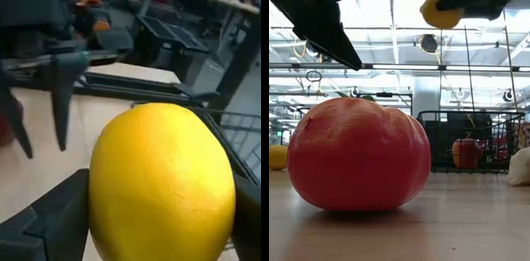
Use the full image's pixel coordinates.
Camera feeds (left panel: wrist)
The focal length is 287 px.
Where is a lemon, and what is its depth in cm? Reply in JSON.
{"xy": [160, 194], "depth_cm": 8.1}
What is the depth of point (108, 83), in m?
0.67
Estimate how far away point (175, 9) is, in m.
3.64
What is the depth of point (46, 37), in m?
0.23
